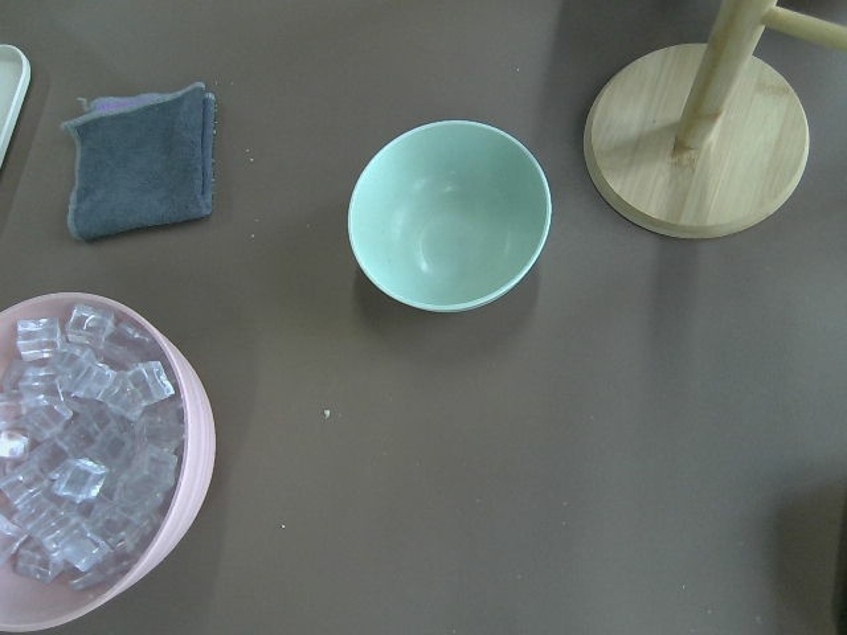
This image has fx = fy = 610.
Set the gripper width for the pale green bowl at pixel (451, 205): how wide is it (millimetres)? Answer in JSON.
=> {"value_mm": 134}
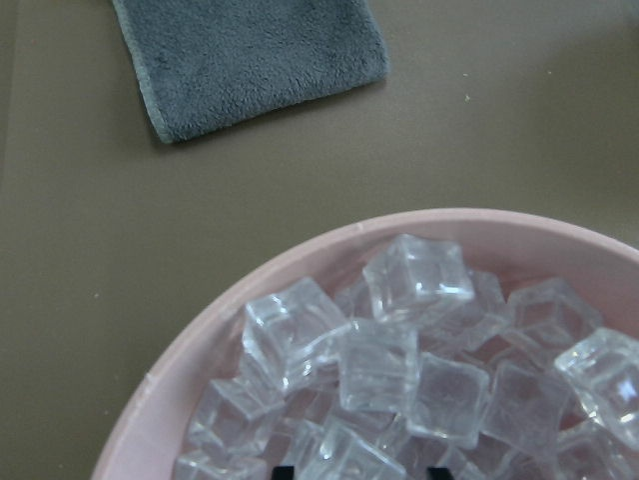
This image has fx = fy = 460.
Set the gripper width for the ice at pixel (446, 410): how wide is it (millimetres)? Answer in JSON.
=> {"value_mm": 21}
